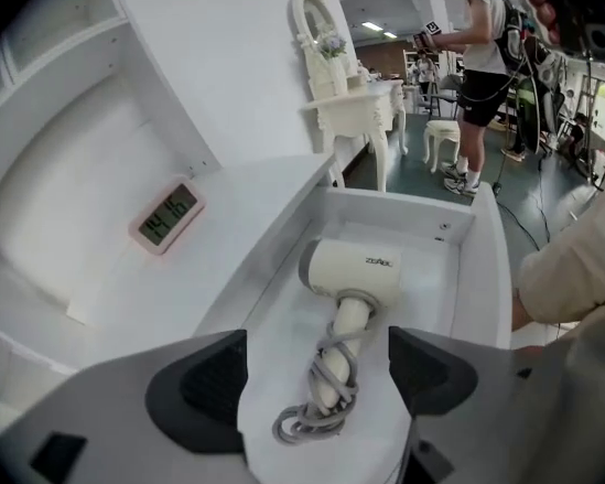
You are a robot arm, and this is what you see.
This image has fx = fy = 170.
Along the camera's viewing axis, the hair dryer located at x=350, y=275 is 16.6 centimetres out.
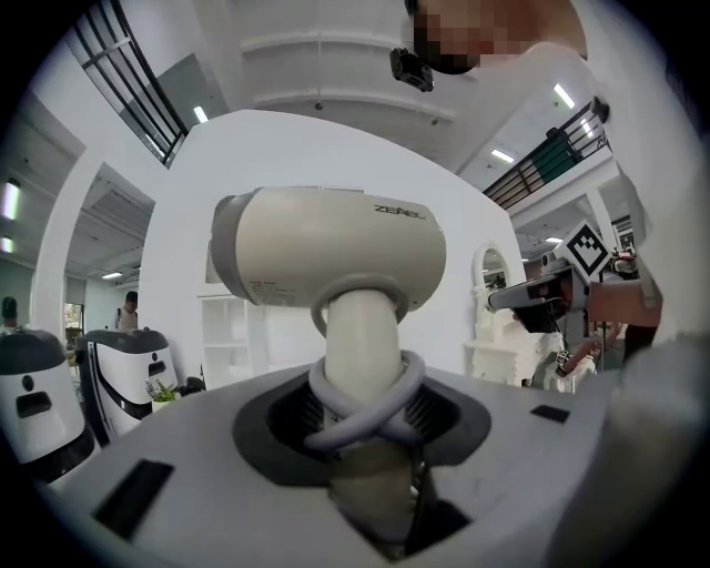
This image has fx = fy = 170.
Along the camera's viewing axis, the point at x=448, y=335 is 120.0 centimetres out.
